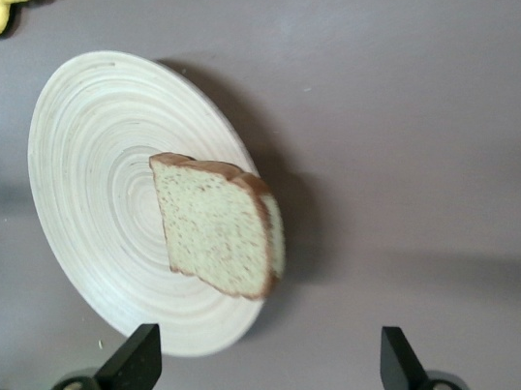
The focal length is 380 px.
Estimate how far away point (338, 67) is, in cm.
27.3
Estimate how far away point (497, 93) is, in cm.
23.5
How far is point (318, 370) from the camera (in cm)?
35.9
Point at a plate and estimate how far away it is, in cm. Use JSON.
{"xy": [112, 108], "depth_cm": 35.0}
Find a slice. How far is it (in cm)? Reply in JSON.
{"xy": [220, 210], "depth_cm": 29.0}
